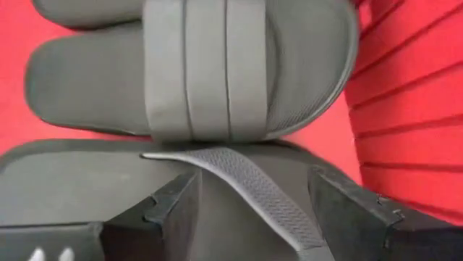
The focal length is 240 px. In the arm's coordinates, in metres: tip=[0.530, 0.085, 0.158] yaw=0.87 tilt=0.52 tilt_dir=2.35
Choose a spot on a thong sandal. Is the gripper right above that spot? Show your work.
Thong sandal: at (246, 184)
Spot straight below the gripper: (247, 173)
Error right in the picture ≈ -0.001 m
Error up in the picture ≈ -0.007 m
Picture right, in the arm's axes = (cos(yaw), sin(yaw)) = (cos(0.87), sin(0.87)) = (0.645, 0.764)
Picture up, in the arm's axes = (-sin(yaw), cos(yaw)) = (-0.764, 0.645)
Move = error right × picture right + error up × picture up = -0.001 × (0.645, 0.764) + (-0.007) × (-0.764, 0.645) = (0.005, -0.005) m
Goal = tip + move = (0.530, 0.085) + (0.005, -0.005) = (0.535, 0.080) m
Distance to move = √(0.005² + (-0.005)²) = 0.007 m
Lined up (within 0.02 m)? 0.007 < 0.02, so yes
